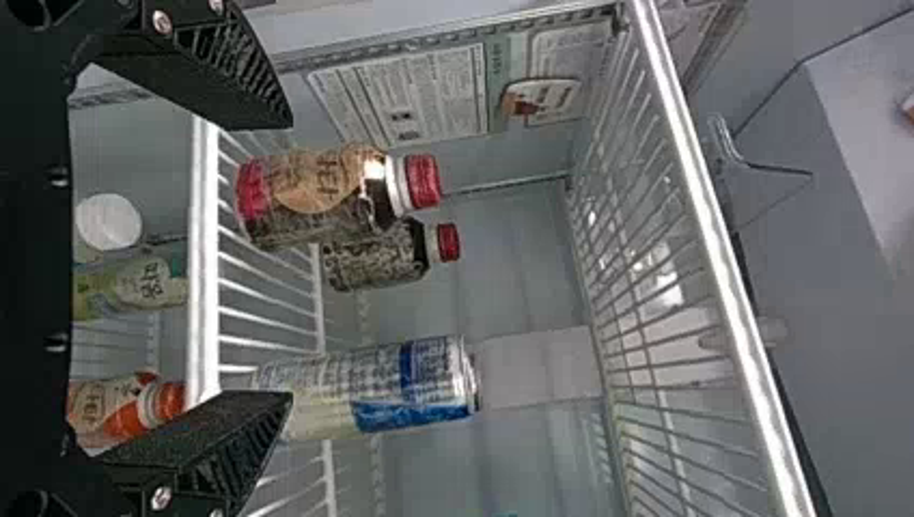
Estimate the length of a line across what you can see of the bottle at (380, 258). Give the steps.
Actual size ≈ 12.9 cm
Opposite edges: (326, 276), (457, 234)
Size in the image = √((457 − 326)² + (276 − 234)²) = 138 px
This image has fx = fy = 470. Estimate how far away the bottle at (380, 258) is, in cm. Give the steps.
Distance from the camera = focal length × actual size / size in the image = 470 × 12.9 / 138 = 43.9 cm
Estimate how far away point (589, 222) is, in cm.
51.9
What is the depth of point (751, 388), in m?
0.224
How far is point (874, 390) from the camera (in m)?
0.399
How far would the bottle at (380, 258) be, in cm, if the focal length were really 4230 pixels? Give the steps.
Distance from the camera = focal length × actual size / size in the image = 4230 × 12.9 / 138 = 395.4 cm
